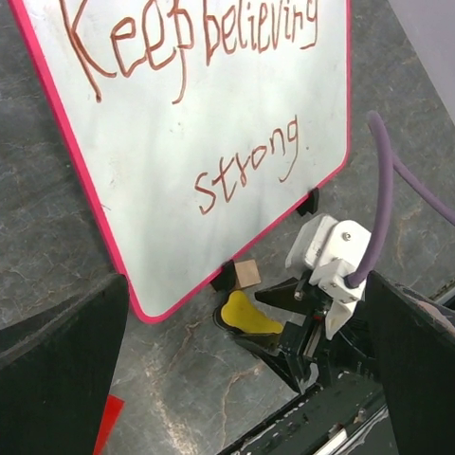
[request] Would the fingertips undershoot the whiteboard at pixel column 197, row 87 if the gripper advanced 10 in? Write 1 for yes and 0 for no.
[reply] 0
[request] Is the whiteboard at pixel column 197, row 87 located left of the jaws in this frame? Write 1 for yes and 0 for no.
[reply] 1
